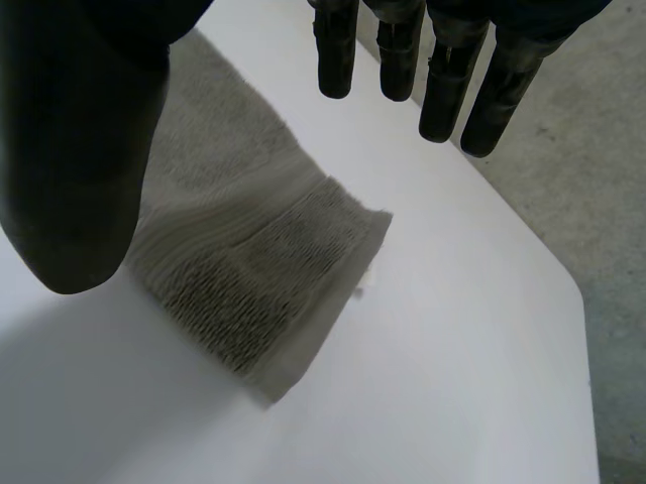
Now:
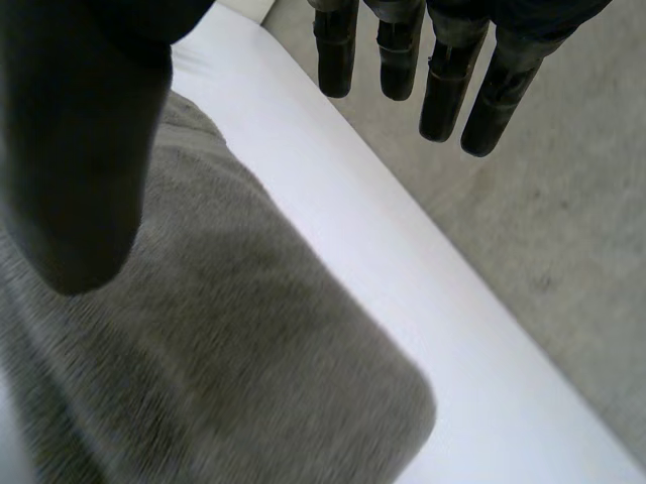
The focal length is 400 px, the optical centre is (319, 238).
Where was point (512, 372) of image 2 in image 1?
[389, 127]
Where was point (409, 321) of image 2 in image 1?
[267, 71]
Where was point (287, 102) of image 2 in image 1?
out of view
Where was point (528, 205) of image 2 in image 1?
out of view
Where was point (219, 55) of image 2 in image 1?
out of view
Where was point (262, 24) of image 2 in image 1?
out of view
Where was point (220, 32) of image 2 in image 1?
out of view
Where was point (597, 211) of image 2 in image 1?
out of view
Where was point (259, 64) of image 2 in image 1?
out of view
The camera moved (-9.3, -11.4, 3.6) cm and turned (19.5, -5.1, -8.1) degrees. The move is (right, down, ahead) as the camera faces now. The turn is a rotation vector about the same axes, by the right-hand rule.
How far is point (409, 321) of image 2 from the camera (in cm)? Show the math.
In image 1: (267, 71)
Lens distortion: small
Without the rotation = (267, 71) rotated by (-19.5, 5.1, 8.1) degrees = (319, 213)
Shift in y = 213 − 321 = -108 px
Pixels from centre = 213 − 238 = -25 px
Depth = (focal length × move down − pixels from centre × move ahead) ÷ shift = (400 × (-11.4) − (-25) × 3.6) ÷ (-108) = (-4560 − (-90)) ÷ (-108) = -4470 ÷ (-108) = 41.4 cm
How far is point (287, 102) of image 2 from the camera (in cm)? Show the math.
In image 1: out of view, so can't triangulate
Depth ≈ 62.6 cm
